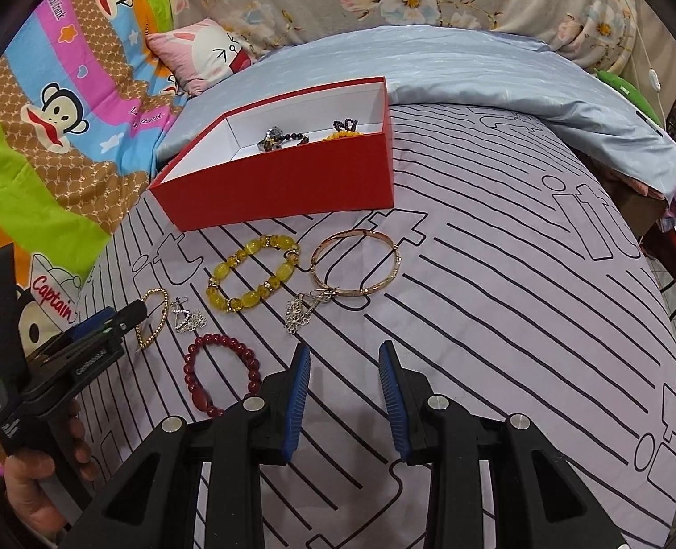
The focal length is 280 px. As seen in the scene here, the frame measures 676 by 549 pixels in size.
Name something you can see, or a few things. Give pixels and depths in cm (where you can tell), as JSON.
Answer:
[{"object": "rose-gold bangle", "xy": [354, 262]}, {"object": "silver pendant", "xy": [298, 315], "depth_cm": 17.4}, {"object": "bed", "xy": [498, 304], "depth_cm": 14.6}, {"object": "pale blue pillow", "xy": [498, 68]}, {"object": "dark red beaded bracelet", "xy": [220, 373]}, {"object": "pink rabbit cushion", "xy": [203, 55]}]

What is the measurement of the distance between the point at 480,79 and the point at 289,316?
450mm

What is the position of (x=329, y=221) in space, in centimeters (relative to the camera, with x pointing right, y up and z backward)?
(-0.7, 4.2, -21.8)

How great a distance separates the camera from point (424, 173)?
23.1 centimetres

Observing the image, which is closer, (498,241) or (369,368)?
(369,368)

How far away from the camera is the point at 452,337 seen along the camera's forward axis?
14.3 centimetres

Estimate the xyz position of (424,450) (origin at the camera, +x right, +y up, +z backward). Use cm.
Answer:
(2.3, -4.7, -6.1)

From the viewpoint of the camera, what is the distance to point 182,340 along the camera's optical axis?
7.23 inches

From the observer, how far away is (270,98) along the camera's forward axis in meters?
0.302

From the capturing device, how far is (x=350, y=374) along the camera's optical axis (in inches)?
5.71

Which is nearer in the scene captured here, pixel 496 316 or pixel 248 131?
pixel 496 316

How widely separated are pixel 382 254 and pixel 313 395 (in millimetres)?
103

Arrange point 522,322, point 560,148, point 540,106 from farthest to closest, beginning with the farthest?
point 540,106 > point 560,148 > point 522,322

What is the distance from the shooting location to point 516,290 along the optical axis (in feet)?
0.482

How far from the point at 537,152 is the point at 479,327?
0.757 ft

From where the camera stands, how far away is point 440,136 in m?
0.266

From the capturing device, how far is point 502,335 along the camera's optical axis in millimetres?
134

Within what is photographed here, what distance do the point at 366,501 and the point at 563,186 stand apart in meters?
0.292
